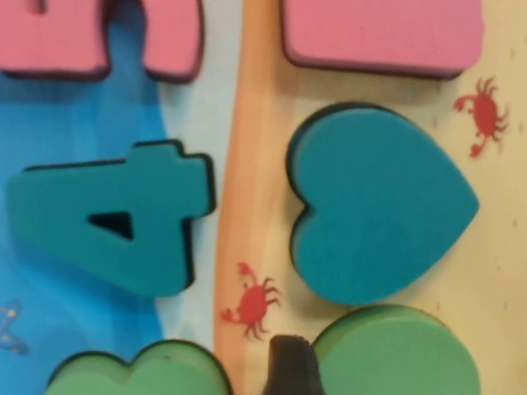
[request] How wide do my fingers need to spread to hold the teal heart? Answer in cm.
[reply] 3.3
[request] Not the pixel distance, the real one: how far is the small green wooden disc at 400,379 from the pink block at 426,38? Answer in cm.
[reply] 6.3
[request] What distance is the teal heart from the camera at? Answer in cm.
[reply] 11.5
